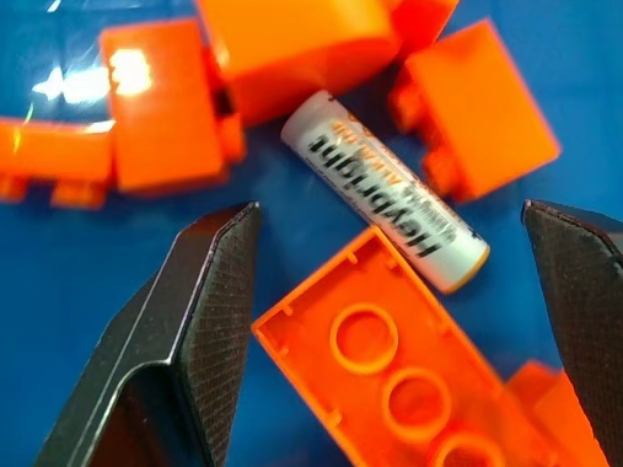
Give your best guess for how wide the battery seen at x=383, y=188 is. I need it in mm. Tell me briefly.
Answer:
Side to side, the width of the battery seen at x=383, y=188 is about 15 mm.
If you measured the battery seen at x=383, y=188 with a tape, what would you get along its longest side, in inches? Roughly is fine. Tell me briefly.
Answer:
The estimated length of the battery seen at x=383, y=188 is 2 in.
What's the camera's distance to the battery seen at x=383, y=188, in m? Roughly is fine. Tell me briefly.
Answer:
The distance from the camera to the battery seen at x=383, y=188 is 0.11 m.
